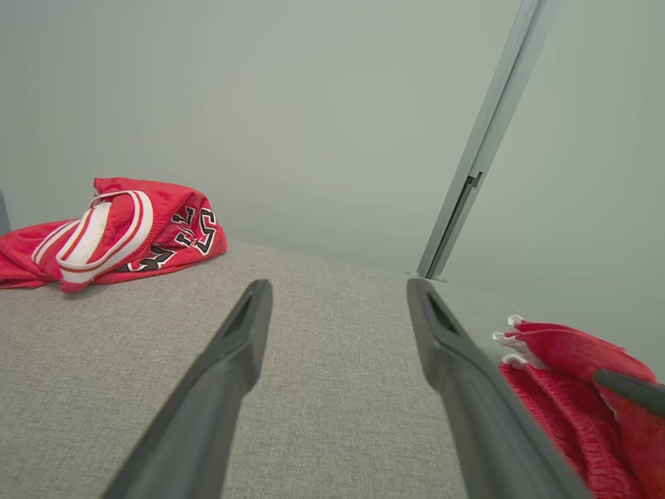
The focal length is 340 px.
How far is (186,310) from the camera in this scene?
0.32 metres

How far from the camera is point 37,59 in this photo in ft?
2.02

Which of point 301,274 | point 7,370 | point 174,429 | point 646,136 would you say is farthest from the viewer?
point 646,136

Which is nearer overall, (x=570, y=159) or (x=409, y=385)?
(x=409, y=385)

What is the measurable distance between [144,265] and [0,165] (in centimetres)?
65.2

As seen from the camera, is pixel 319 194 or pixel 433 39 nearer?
pixel 433 39

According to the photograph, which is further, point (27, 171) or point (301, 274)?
point (27, 171)

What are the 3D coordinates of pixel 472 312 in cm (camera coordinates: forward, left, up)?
(43.4, -17.8, -8.0)

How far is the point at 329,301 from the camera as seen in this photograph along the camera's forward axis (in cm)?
37.9

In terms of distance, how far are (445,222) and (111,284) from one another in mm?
645

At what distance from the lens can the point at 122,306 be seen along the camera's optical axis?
0.30 metres

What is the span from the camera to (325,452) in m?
0.22

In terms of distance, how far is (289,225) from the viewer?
2.508ft

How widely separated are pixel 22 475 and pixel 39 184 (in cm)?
75.9

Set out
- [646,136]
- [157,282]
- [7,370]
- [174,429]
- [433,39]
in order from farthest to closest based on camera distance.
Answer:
1. [646,136]
2. [433,39]
3. [157,282]
4. [7,370]
5. [174,429]

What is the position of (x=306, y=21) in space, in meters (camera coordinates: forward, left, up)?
(0.596, 0.046, 0.401)

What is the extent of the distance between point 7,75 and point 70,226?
571 millimetres

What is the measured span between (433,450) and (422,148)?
58.1cm

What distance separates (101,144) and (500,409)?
2.727 ft

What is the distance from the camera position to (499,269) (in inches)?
32.45

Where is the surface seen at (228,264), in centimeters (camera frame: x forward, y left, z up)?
(41.1, 12.1, -1.8)

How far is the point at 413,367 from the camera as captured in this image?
1.007 ft

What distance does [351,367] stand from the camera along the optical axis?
0.957ft
